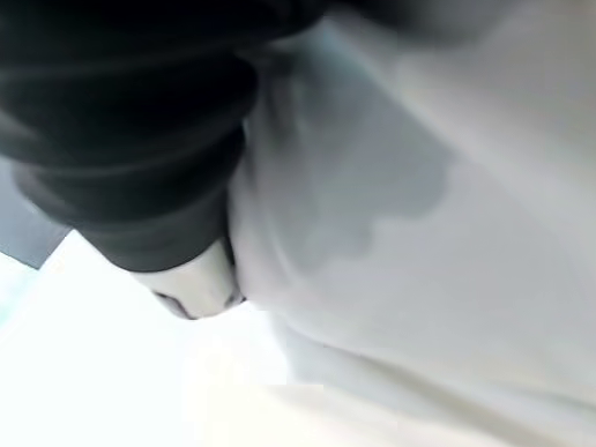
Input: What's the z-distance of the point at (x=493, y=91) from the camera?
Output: 95 millimetres
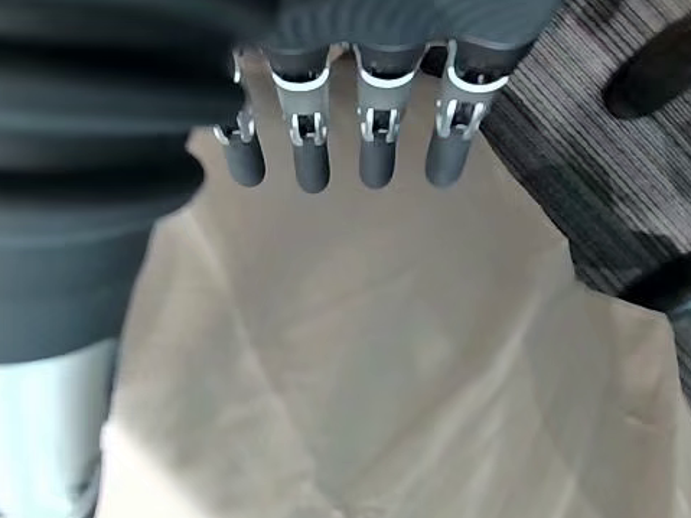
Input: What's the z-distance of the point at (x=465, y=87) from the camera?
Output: 121 millimetres
